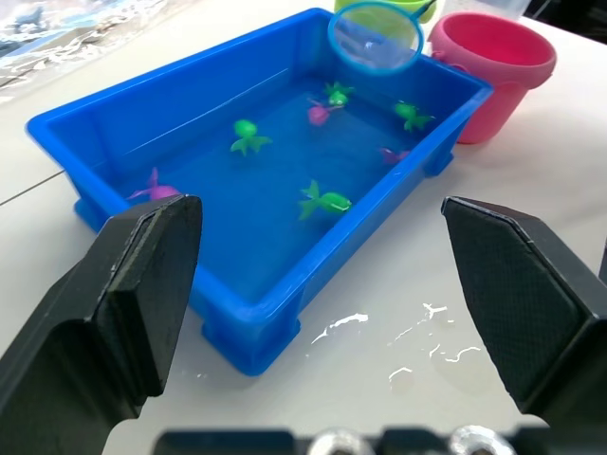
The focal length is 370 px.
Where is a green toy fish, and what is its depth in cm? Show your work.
Location: (408, 111)
Edge pixels: (394, 109), (424, 126)
Size in pixels = √((424 - 394)² + (126 - 109)²) = 34 px
Actual size ≈ 3.3 cm
Depth = focal length × actual size / size in pixels = 370 × 3.3 / 34 = 35.9 cm
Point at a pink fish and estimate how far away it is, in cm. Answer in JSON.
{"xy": [156, 189], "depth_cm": 26.9}
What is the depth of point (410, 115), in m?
0.35
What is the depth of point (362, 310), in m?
0.24
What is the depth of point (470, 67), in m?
0.32
